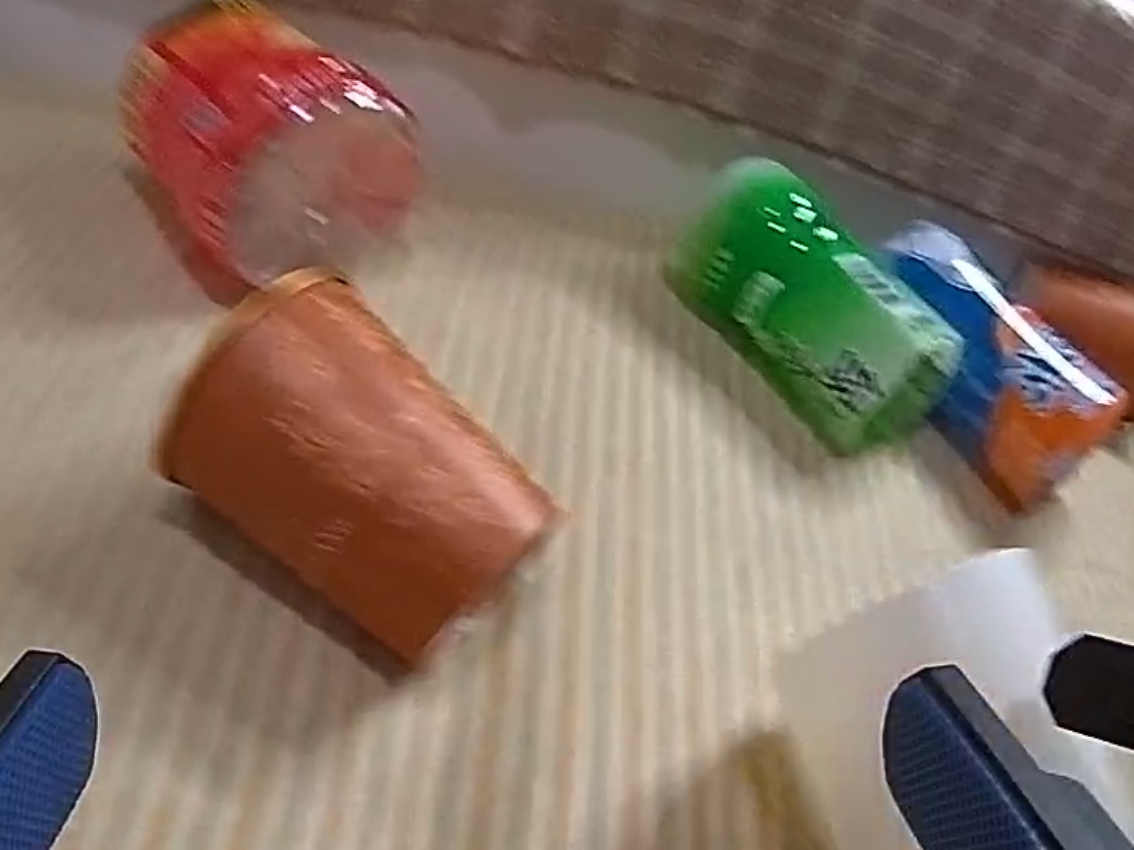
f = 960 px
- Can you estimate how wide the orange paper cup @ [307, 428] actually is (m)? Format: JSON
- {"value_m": 0.058}
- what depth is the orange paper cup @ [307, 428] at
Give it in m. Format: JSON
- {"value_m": 0.217}
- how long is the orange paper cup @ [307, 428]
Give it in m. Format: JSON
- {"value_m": 0.089}
